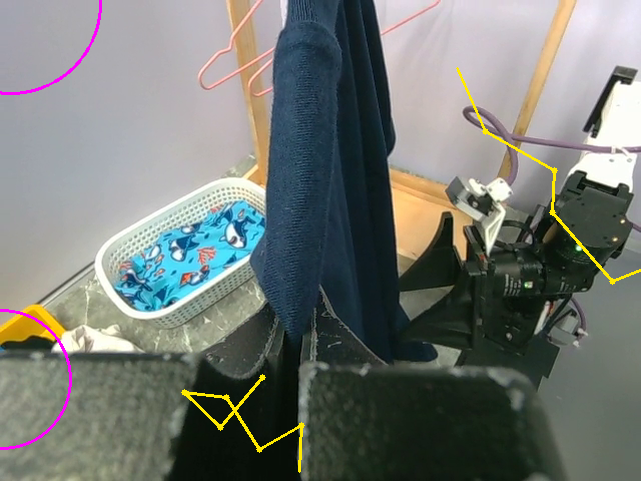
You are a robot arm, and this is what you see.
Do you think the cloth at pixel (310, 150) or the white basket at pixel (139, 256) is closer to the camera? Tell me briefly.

Closer: the cloth

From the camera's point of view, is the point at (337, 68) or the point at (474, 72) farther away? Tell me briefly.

Farther: the point at (474, 72)

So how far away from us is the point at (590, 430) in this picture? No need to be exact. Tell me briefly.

57 cm or so.

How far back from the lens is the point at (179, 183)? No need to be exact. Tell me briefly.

95 cm from the camera.

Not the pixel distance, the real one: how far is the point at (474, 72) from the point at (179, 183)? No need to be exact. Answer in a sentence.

My estimate is 70 cm.

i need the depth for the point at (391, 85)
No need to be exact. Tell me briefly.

Looks like 91 cm.

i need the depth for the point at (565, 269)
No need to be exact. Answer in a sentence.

The camera is 39 cm from the point at (565, 269).

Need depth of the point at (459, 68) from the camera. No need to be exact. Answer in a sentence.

The point at (459, 68) sits about 80 cm away.

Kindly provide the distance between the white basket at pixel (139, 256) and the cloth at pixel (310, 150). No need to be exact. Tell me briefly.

79 cm or so.

